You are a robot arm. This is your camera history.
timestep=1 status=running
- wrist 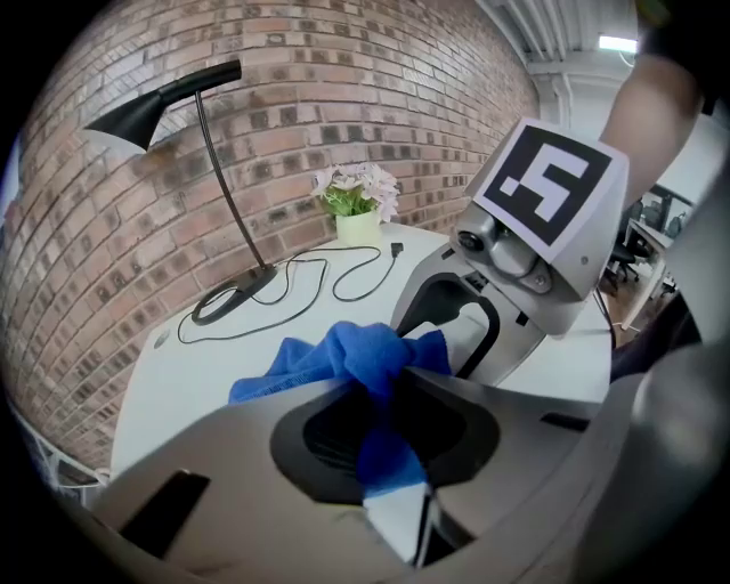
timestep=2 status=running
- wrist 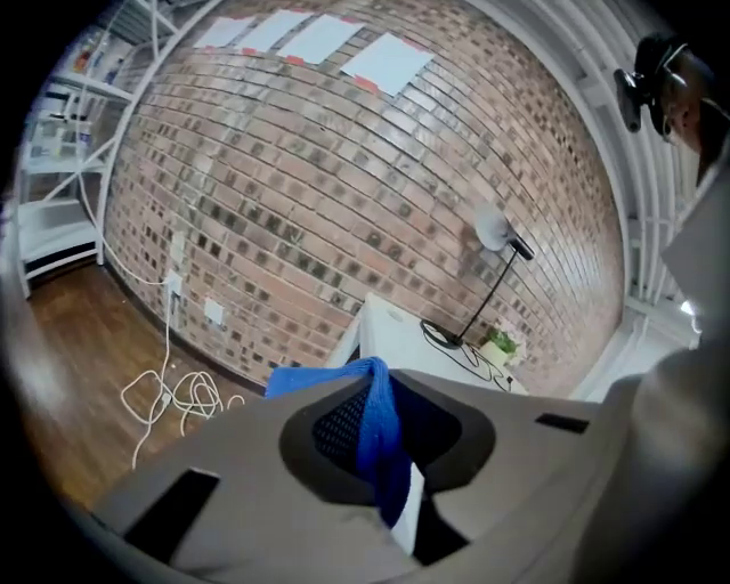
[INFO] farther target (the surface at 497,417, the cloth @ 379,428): cloth @ 379,428
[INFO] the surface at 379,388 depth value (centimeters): 10
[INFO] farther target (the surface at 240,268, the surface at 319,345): surface at 319,345
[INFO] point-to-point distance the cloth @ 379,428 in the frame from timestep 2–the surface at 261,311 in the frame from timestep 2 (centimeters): 65
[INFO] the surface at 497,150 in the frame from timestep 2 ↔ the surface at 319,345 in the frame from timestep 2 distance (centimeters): 102
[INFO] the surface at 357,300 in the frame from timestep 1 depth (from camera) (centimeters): 25
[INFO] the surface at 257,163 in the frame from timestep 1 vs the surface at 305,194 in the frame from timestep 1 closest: surface at 257,163 in the frame from timestep 1
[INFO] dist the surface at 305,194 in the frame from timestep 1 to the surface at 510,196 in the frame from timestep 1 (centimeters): 45
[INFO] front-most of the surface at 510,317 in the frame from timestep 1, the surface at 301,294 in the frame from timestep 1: surface at 510,317 in the frame from timestep 1
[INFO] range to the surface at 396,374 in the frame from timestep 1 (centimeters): 9
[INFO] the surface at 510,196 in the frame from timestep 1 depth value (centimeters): 7
